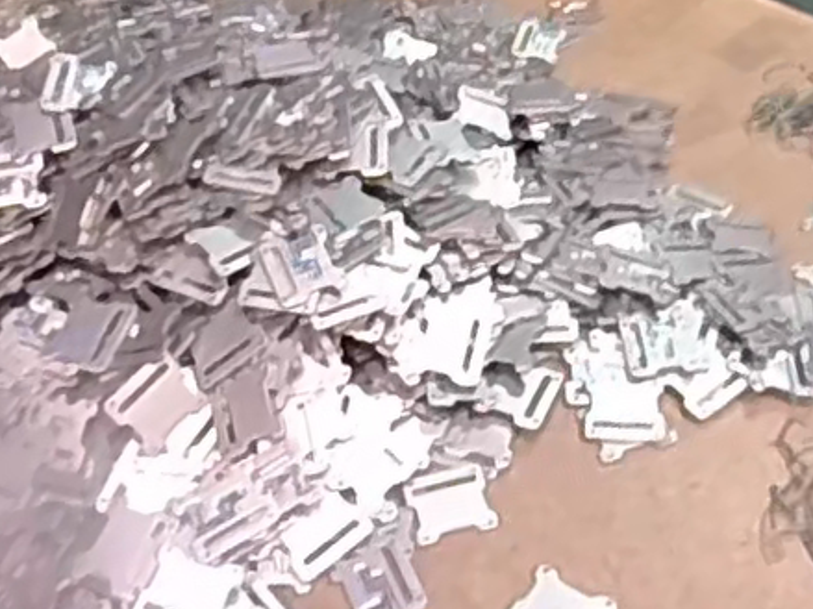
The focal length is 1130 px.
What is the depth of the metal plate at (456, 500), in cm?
66.9
